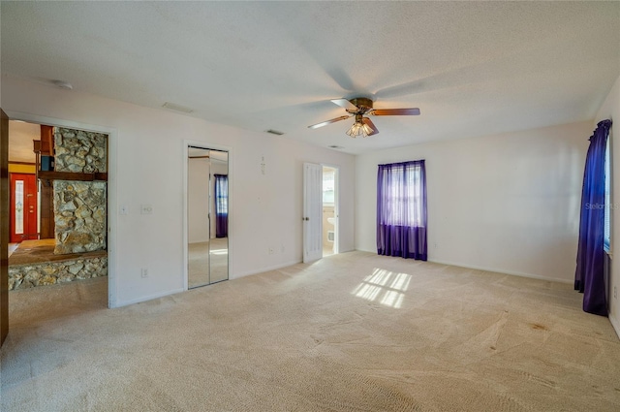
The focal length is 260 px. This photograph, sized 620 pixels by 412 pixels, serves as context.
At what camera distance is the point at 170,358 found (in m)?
2.14

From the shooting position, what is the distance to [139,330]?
8.54 feet

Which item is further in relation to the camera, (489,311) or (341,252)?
(341,252)

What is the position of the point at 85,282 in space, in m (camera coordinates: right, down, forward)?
(-3.59, 1.22, 4.21)

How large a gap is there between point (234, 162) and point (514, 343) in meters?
4.14

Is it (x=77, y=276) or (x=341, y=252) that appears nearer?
(x=77, y=276)

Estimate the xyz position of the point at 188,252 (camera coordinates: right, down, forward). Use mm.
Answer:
(-1776, 679, 3846)

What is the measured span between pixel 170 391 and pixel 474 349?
240cm

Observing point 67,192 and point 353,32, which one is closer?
point 353,32

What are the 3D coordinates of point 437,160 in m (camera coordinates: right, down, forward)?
(2.59, -0.93, 5.36)

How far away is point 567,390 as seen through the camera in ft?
5.84

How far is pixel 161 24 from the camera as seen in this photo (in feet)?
5.97

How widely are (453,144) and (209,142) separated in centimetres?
451

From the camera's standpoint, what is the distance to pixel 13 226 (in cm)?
750

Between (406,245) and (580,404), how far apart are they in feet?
13.5

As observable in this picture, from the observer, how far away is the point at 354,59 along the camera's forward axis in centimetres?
224

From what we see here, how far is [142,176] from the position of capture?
3393mm

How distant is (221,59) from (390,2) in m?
1.42

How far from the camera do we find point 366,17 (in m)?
1.74

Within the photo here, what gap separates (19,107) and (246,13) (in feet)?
8.88

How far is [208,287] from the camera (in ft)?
12.7

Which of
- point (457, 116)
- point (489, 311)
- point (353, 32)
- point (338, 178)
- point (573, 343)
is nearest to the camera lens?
point (353, 32)

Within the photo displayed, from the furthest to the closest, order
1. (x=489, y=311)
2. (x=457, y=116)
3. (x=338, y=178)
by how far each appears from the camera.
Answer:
(x=338, y=178) > (x=457, y=116) > (x=489, y=311)
